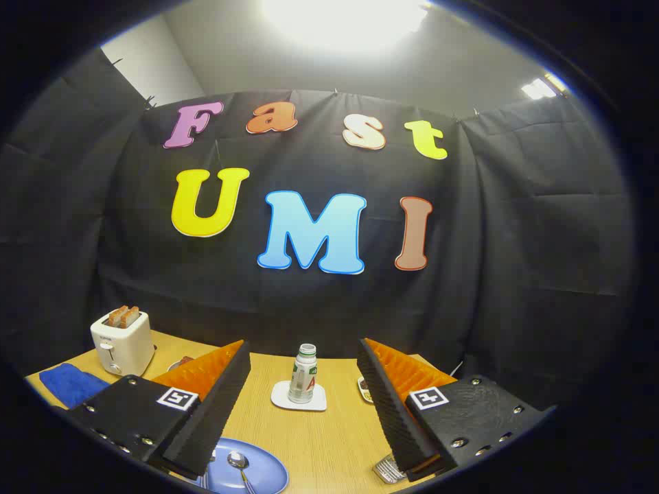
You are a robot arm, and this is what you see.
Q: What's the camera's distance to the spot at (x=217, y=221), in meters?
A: approximately 0.711 m
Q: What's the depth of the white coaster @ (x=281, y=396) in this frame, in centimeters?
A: approximately 44.8 cm
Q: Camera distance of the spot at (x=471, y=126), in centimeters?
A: approximately 77.0 cm
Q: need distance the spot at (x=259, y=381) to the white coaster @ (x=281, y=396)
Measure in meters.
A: approximately 0.103 m
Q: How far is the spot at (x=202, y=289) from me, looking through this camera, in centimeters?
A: approximately 69.8 cm
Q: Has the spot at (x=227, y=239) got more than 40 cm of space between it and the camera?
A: yes
